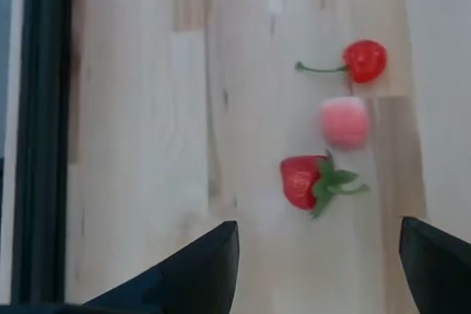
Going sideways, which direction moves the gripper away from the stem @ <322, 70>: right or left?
left

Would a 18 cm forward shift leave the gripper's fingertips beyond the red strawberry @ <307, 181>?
yes

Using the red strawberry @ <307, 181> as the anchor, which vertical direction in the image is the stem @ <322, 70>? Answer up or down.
up

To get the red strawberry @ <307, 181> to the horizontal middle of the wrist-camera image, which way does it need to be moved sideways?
left

